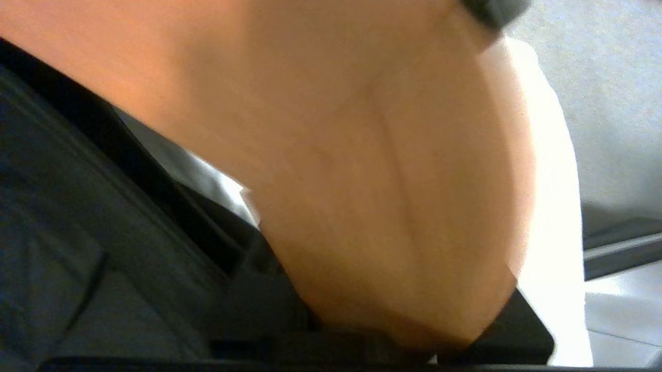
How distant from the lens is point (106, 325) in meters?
0.214

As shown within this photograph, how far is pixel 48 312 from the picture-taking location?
21.9 cm

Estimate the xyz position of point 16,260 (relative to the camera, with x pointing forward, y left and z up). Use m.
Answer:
(0.215, 0.202, -0.046)

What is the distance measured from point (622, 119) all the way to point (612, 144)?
0.036m

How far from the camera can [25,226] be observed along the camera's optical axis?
0.215 metres

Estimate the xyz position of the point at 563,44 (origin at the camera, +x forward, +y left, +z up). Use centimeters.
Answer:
(46.2, -31.5, 19.8)

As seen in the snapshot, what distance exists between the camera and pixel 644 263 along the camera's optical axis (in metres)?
0.269

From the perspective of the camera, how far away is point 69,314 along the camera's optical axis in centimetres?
22.1

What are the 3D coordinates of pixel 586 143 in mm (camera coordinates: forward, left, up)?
(470, -353, 64)

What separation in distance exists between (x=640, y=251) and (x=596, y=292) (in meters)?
0.050

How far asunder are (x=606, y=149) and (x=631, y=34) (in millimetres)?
151

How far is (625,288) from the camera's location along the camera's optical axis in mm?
268

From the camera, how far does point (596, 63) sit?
0.457 metres

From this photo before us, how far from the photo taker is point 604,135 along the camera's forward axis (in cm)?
46.7

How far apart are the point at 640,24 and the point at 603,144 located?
15.9 cm

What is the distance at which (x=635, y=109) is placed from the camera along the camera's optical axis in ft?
1.517
